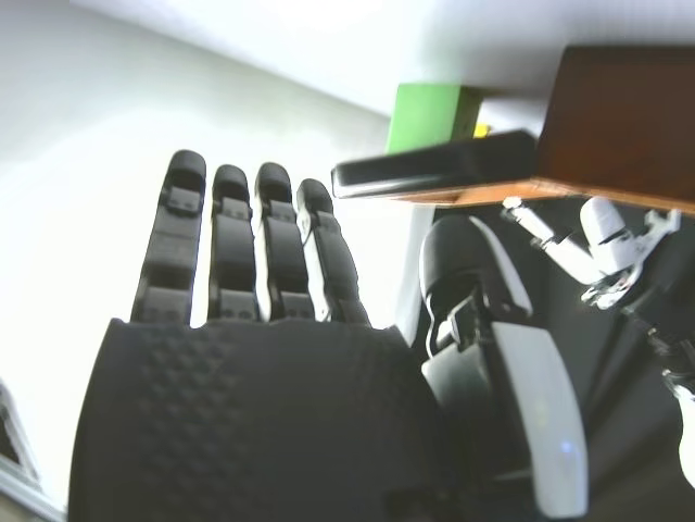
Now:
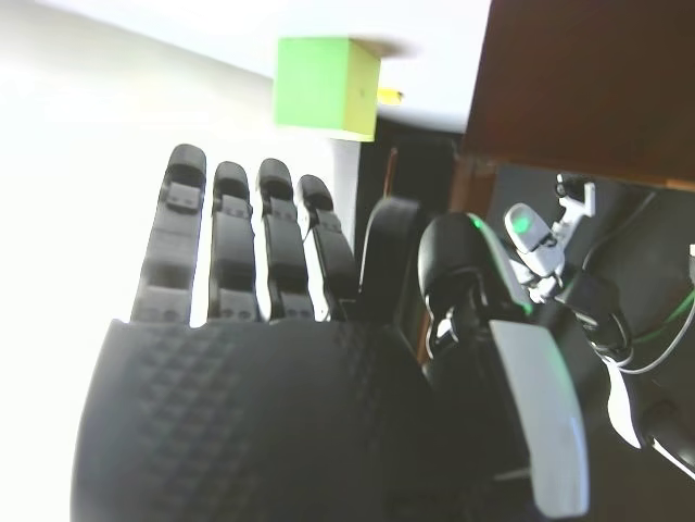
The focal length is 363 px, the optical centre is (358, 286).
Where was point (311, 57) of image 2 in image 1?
[426, 99]
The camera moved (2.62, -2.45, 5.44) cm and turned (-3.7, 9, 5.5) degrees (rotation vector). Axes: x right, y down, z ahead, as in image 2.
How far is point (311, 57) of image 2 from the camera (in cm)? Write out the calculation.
Same point in image 1: (426, 99)
Lens distortion: small
With the camera's turn undone = (426, 99) rotated by (3.7, -9, -5.5) degrees = (350, 68)
Parallax in x = 350 - 311 = 39 px
Pixels from centre = 350 - 358 = -8 px
Depth = (focal length * move right - pixels from centre * move ahead) / parallax = (363 * 2.62 - (-8) * 5.44) / 39 = (951.06 - (-43.52)) / 39 = 994.58 / 39 = 25.5 cm
